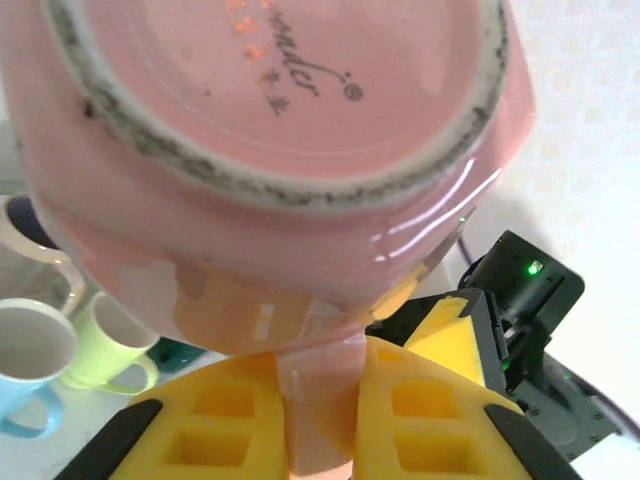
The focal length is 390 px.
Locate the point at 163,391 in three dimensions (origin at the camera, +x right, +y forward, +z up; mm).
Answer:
(-26, 66, -26)

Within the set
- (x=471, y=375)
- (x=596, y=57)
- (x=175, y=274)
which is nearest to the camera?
(x=175, y=274)

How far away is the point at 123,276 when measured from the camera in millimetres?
63

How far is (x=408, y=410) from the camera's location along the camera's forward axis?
71 mm

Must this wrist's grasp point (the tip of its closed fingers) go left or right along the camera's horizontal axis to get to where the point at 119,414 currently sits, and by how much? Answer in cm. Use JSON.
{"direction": "left", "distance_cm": 3.2}

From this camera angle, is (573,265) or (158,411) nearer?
(158,411)

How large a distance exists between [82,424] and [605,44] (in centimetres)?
80.9

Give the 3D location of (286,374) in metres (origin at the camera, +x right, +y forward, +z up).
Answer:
(-0.006, 0.070, -0.025)

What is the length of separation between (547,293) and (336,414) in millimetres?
276

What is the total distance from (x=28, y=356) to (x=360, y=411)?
40.6 cm

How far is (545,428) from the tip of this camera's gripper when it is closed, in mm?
265

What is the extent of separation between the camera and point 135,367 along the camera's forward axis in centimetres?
51.9

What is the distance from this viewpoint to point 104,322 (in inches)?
16.10

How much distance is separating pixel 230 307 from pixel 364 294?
2.2 cm

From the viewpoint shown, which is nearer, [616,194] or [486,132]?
[486,132]

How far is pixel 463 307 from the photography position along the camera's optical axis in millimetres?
205

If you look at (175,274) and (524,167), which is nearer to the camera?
(175,274)

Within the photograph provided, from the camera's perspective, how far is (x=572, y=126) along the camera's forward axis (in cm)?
55.6

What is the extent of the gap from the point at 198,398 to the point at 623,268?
68.7 centimetres

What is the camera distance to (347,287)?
6.1cm

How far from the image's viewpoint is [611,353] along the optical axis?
58.9 cm

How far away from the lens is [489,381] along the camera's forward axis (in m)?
0.187

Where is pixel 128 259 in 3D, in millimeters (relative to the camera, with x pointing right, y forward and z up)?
(-29, 60, -3)

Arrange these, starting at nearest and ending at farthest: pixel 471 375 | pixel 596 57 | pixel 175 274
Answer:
1. pixel 175 274
2. pixel 471 375
3. pixel 596 57

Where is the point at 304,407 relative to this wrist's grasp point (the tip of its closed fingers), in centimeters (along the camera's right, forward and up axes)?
(-0.4, -2.5, -0.1)

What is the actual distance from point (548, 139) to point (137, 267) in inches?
25.19

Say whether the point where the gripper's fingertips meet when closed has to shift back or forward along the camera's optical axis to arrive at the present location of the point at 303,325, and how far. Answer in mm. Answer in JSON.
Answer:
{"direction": "back", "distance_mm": 30}
